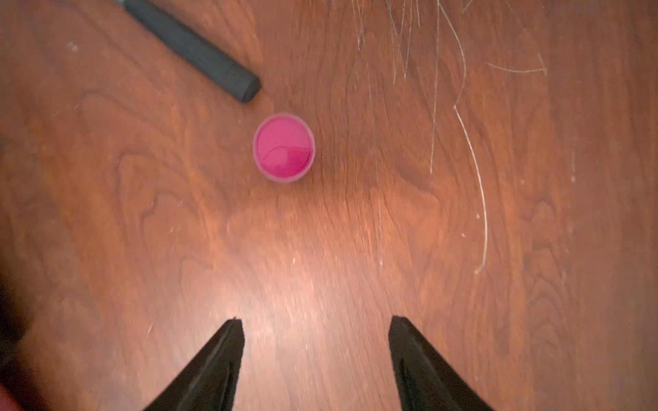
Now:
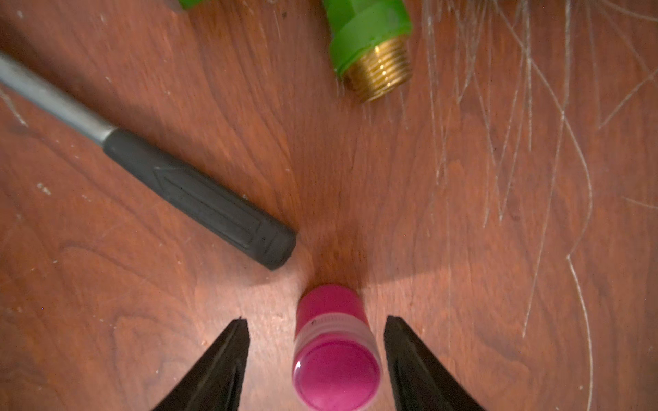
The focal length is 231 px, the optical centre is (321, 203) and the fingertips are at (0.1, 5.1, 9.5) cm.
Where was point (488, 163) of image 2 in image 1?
[392, 34]
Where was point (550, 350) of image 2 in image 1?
[452, 184]
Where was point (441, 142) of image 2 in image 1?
[359, 19]
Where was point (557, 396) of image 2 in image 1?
[461, 224]
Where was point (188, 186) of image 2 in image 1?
[182, 35]
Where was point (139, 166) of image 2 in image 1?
[147, 15]
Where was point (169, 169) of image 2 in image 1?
[169, 22]
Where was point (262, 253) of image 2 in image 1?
[232, 84]
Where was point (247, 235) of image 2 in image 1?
[223, 72]
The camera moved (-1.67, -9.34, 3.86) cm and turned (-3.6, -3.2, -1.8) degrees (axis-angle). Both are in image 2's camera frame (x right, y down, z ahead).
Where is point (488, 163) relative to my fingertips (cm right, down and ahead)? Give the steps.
Same point in image 1: (392, 34)
Lens distortion: small, but non-square pixels can throw off triangulation
Depth by eye ≈ 10.2 cm
Right of the camera ≈ 7.4 cm
Down from the camera ≈ -1.6 cm
Offset = (right, down, depth) - fingertips = (7.4, -1.6, 10.2) - (0.1, 5.1, 9.5) = (7.3, -6.7, 0.7) cm
Between the fingers? no
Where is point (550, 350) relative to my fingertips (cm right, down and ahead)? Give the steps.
Same point in image 1: (452, 184)
Lens distortion: small
Corrected for the turn = (452, 184) rotated by (3.6, 3.2, 1.8) degrees = (471, 173)
Disparity in y = 173 - 350 = -177 px
Pixels from centre = 173 - 203 = -30 px
Depth = (focal length * move down - pixels from centre * move ahead) / disparity = (231 * (-9.34) - (-30) * 3.86) / (-177) = (-2157.54 - (-115.8)) / (-177) = -2041.74 / (-177) = 11.5 cm
Right of the camera ≈ 11.5 cm
Down from the camera ≈ 6.8 cm
Offset = (right, down, depth) - fingertips = (11.5, 6.8, 11.5) - (0.1, 5.1, 9.5) = (11.4, 1.7, 2.0) cm
Between the fingers? no
